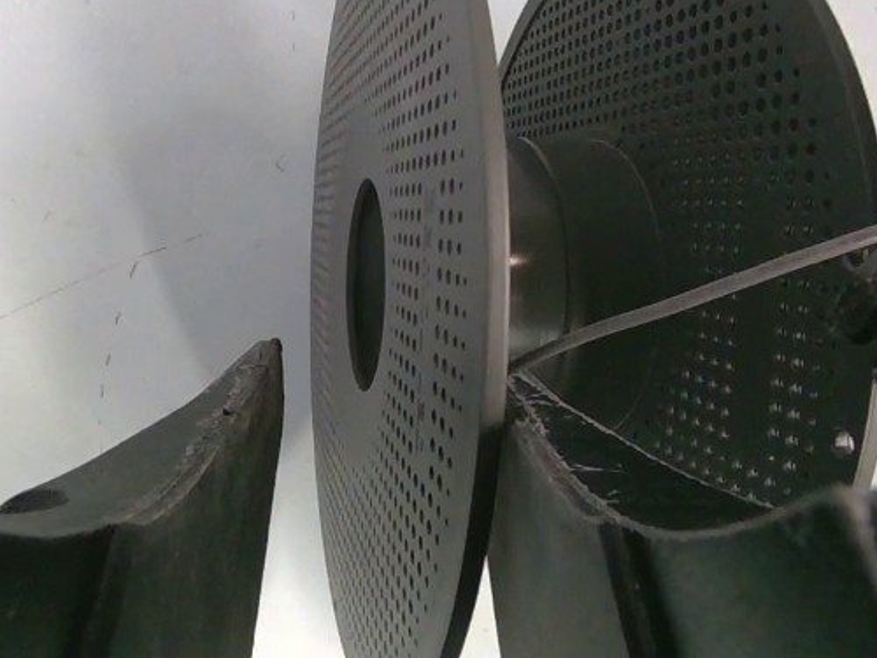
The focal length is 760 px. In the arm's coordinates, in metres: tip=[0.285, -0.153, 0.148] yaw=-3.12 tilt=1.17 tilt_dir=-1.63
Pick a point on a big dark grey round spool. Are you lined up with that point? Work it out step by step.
Big dark grey round spool: pixel (413, 102)
Spot straight below the gripper: (376, 362)
Gap right in the image ≈ 0.003 m
Gap up in the image ≈ 0.044 m
Image right, in the arm's axes = (cos(yaw), sin(yaw)) = (cos(-3.12), sin(-3.12)) = (-1.000, -0.022)
Image up, in the arm's axes = (-sin(yaw), cos(yaw)) = (0.022, -1.000)
Move = gap right × image right + gap up × image up = 0.003 × (-1.000, -0.022) + 0.044 × (0.022, -1.000) = (-0.002, -0.044) m
New position = tip + move = (0.285, -0.153) + (-0.002, -0.044) = (0.283, -0.197) m
Distance to move = √((-0.002)² + (-0.044)²) = 0.044 m
Lined up (within 0.02 m)? 0.044 ≥ 0.02, so no
